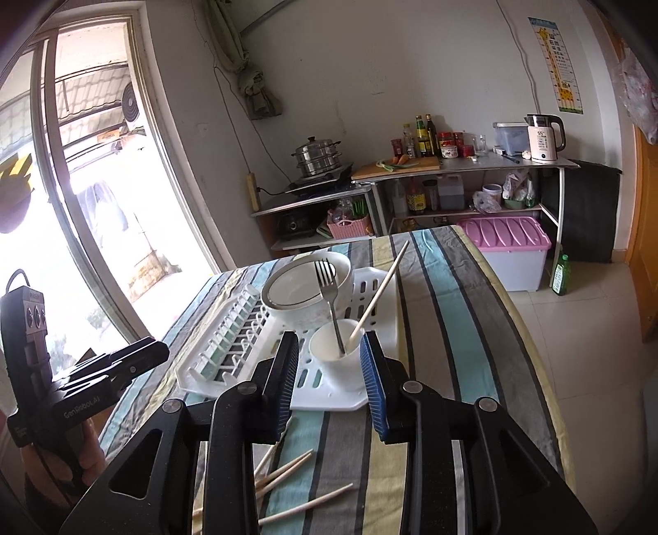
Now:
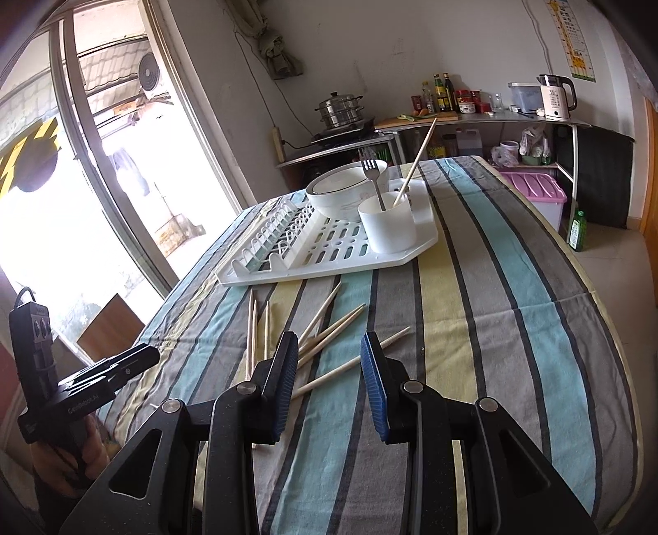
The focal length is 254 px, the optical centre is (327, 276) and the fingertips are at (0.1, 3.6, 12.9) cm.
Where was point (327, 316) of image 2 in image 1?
[276, 456]
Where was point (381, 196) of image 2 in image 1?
[338, 324]
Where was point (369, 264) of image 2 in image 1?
[320, 406]
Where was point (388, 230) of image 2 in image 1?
[341, 374]
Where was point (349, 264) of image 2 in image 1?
[301, 400]
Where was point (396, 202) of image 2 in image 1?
[353, 334]
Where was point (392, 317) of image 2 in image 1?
[339, 468]
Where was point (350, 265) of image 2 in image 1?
[301, 402]
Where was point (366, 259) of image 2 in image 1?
[318, 396]
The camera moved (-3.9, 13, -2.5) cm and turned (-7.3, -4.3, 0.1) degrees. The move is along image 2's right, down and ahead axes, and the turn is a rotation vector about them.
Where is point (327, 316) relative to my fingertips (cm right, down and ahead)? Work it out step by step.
Match in image 1: (276, 456)
Lens distortion: too large to triangulate
Estimated depth: about 29.0 cm
Right of the camera = (x - centre x) * depth / focal length = (327 - 327) * 29.0 / 254 = 0.0 cm
Down from the camera = (y - centre y) * depth / focal length = (316 - 276) * 29.0 / 254 = 4.6 cm
From the fingertips = (right, down, depth) - fingertips = (0.0, 4.6, 29.0) - (0.1, 3.6, 12.9) = (-0.1, 1.0, 16.1) cm
Is that point where the fingertips would close? no
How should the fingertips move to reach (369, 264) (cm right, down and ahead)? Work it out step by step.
Match in image 1: (320, 406)
Lens distortion: too large to triangulate
Estimated depth: about 30.8 cm
Right of the camera = (x - centre x) * depth / focal length = (369 - 327) * 30.8 / 254 = 5.1 cm
Down from the camera = (y - centre y) * depth / focal length = (264 - 276) * 30.8 / 254 = -1.5 cm
From the fingertips = (right, down, depth) - fingertips = (5.1, -1.5, 30.8) - (0.1, 3.6, 12.9) = (5.0, -5.1, 17.9) cm
Is that point where the fingertips would close? no
